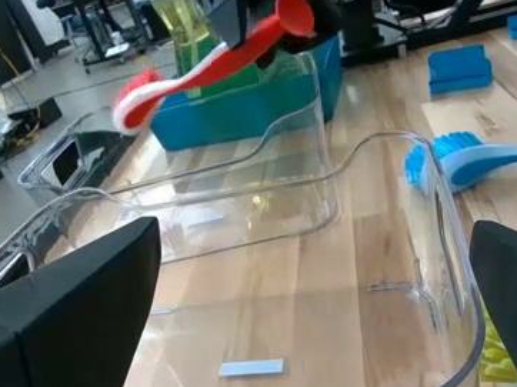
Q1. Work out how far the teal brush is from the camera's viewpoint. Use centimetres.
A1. 37.2

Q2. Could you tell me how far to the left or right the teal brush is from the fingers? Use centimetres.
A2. 13.8 to the right

